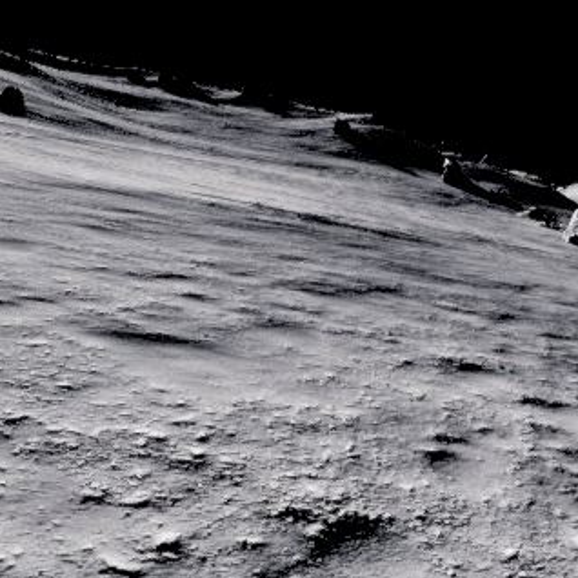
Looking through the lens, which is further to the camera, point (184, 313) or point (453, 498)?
point (184, 313)

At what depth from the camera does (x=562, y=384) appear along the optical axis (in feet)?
21.2

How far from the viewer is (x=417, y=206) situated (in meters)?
40.7

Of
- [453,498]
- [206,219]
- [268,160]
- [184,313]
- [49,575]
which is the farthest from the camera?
[268,160]

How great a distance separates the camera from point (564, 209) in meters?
72.5

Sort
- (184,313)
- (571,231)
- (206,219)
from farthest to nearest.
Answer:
(571,231) → (206,219) → (184,313)

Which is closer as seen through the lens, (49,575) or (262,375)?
(49,575)

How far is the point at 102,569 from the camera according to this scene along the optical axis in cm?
226

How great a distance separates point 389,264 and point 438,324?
202 inches

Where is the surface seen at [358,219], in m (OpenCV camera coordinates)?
(2.70, -2.48, 22.30)

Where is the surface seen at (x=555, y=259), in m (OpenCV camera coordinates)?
(10.85, -1.17, 23.17)

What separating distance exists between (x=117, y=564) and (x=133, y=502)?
48 centimetres

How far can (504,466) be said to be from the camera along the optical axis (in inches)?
153

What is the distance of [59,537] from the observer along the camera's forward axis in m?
2.42

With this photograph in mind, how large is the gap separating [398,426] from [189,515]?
206 centimetres

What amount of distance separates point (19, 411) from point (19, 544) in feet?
4.31

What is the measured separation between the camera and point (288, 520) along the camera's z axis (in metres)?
2.80

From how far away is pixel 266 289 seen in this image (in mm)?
8462

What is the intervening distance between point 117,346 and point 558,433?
12.7 ft

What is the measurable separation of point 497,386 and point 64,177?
47.1 ft

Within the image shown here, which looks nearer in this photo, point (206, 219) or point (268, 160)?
point (206, 219)

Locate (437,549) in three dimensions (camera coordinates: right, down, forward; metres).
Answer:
(0.76, 1.33, 2.74)

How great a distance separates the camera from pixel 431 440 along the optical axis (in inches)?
163
